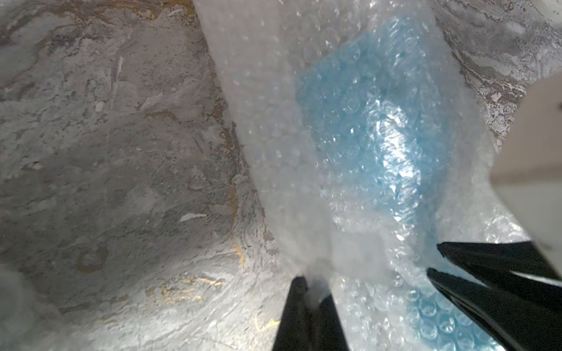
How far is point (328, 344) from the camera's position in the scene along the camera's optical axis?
0.069m

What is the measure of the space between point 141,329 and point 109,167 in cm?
8.4

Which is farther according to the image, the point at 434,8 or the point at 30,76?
the point at 434,8

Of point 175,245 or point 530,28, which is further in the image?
point 530,28

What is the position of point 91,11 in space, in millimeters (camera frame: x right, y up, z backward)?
(-110, 91, -165)

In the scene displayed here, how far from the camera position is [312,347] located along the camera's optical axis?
0.253 feet

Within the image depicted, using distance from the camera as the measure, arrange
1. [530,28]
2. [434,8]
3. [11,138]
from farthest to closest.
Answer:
[530,28]
[434,8]
[11,138]

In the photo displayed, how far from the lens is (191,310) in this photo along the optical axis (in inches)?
6.71

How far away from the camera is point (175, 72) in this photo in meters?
0.174

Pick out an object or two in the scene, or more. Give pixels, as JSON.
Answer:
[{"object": "clear bubble wrap", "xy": [288, 42]}, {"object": "light blue plastic goblet", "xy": [372, 124]}]

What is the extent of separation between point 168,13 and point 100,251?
0.137m

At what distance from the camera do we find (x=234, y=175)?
180 millimetres

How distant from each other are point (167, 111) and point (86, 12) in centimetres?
6.9

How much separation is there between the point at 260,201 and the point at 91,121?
10.4cm

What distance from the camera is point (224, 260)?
176mm

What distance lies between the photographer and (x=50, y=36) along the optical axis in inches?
6.28

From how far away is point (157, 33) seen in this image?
17.3cm

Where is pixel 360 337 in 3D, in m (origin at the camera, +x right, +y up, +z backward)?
(0.053, -0.099, -0.183)
